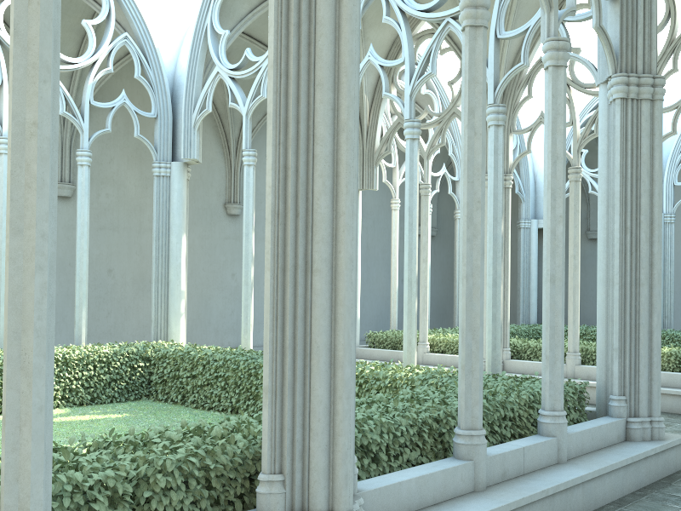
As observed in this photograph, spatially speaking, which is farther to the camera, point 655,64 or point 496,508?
point 655,64

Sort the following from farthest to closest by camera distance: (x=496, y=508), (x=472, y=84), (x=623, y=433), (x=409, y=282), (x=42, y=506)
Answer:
(x=409, y=282) > (x=623, y=433) > (x=472, y=84) > (x=496, y=508) > (x=42, y=506)

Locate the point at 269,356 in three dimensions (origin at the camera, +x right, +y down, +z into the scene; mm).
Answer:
(-393, 560, 4186)

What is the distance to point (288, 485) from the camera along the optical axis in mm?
4162

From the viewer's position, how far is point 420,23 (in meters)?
15.8

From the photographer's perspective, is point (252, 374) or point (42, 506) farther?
point (252, 374)

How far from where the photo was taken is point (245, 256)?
12087mm

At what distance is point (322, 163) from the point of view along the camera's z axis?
4.26m

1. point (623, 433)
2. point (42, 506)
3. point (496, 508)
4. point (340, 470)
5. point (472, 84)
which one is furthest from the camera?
point (623, 433)

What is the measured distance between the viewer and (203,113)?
42.6 feet

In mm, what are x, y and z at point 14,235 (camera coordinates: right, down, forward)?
(-1357, -82, 3206)

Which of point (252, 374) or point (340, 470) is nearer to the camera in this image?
point (340, 470)

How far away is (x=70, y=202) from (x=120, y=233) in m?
1.35

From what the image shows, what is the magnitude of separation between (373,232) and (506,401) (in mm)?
17404

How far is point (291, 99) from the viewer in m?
4.26

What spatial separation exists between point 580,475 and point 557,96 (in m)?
3.23

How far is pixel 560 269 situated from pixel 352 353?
9.72 ft

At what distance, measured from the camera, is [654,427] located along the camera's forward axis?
7.46 metres

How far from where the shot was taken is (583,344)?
44.1ft

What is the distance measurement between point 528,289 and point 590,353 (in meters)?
9.37

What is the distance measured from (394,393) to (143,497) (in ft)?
15.6

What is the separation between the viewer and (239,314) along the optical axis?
20.0 metres

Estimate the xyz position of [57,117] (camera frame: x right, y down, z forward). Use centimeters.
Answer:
(-123, -60, 336)
